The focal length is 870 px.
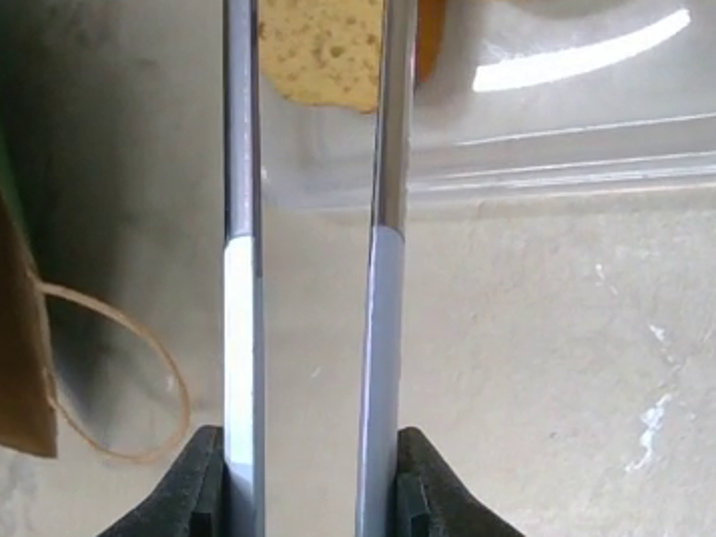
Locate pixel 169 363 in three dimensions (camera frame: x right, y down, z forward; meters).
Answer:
(-0.098, 0.050, 0.444)

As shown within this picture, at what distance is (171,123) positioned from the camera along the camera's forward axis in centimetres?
43.4

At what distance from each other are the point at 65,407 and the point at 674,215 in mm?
396

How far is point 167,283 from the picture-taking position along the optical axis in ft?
1.462

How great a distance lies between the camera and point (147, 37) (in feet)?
1.450

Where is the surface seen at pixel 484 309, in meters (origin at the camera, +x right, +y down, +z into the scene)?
(0.046, 0.016, 0.317)

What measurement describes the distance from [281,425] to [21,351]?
16.1 centimetres

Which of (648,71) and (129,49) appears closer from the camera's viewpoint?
(648,71)

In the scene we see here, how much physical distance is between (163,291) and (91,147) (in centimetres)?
10.0

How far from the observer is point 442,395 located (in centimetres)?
33.2

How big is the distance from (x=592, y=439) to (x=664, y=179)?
88 millimetres

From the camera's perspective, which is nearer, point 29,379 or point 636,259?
point 636,259

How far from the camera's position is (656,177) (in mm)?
272

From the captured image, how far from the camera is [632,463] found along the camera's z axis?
0.282 metres

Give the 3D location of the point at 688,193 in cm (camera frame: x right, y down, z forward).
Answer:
(9.9, -2.2, 26.6)

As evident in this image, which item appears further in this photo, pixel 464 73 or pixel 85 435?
pixel 85 435

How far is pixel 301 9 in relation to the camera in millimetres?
330

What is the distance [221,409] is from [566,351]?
19.4 centimetres

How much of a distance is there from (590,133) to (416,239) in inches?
3.12

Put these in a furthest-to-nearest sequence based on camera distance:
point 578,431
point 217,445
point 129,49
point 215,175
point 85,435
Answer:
point 85,435, point 129,49, point 215,175, point 578,431, point 217,445

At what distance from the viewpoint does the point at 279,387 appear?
15.48 inches

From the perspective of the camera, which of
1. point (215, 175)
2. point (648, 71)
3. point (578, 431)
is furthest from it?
point (215, 175)

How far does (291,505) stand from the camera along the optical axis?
393 millimetres
